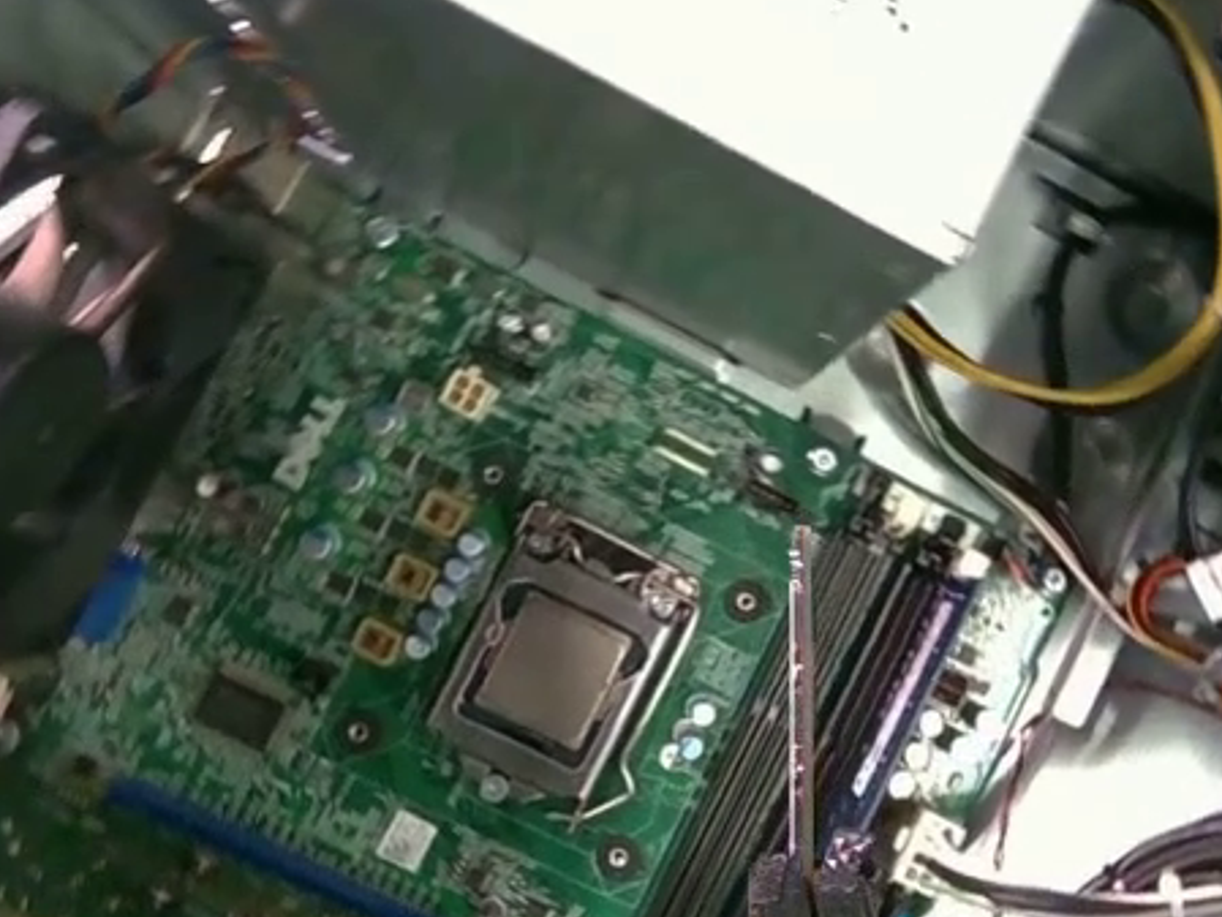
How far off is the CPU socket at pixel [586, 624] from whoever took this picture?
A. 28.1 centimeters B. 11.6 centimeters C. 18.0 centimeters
A.
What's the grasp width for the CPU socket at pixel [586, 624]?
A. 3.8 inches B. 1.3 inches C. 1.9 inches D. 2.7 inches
C.
